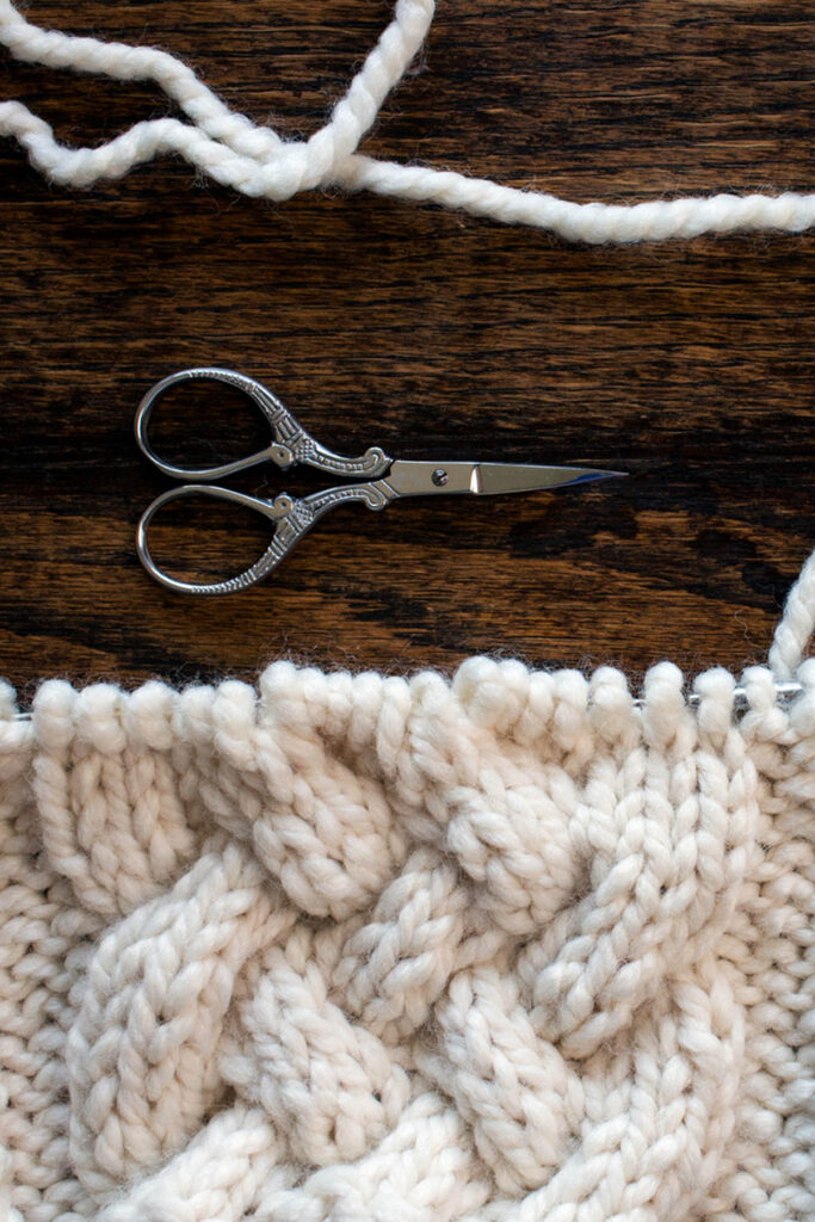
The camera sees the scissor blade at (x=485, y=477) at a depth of 33.6 centimetres.
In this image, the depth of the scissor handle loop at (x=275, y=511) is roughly 33.8 centimetres.
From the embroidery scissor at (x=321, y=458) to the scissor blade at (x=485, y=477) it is 3.1 centimetres.
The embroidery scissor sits 33.8 centimetres from the camera.
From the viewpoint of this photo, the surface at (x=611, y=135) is 34.6 centimetres away.
